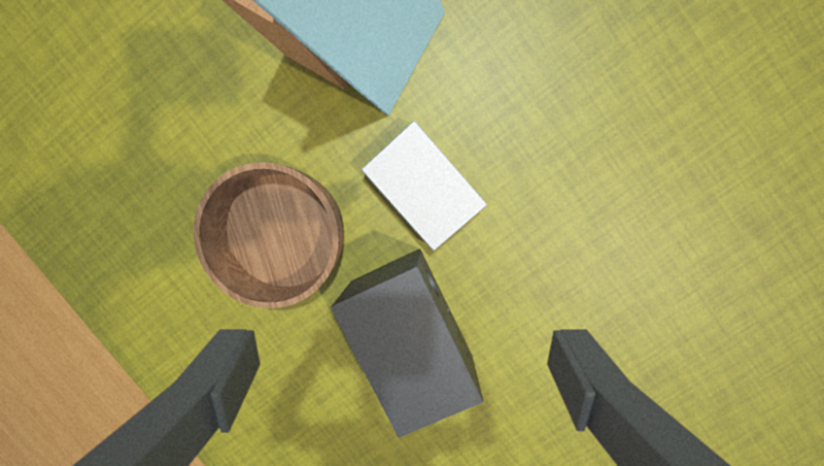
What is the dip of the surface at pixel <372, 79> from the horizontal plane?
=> 74 degrees
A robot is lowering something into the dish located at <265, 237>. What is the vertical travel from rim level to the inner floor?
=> 26 millimeters
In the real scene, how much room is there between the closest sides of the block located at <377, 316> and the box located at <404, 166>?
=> 7 millimeters
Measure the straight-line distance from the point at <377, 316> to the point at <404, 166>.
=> 82 millimeters
